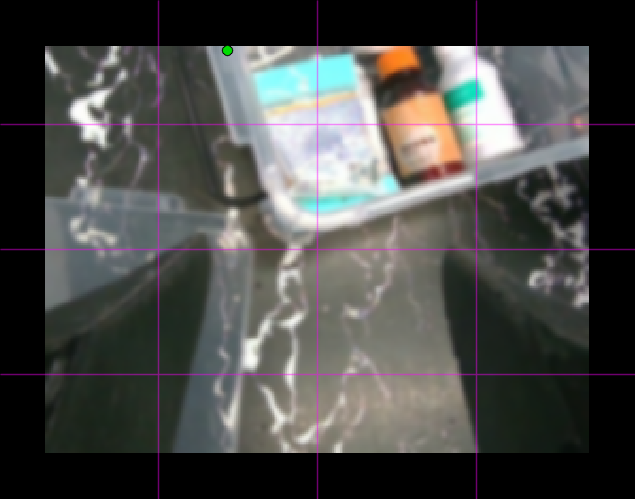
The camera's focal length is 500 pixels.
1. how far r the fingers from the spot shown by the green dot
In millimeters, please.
133 mm
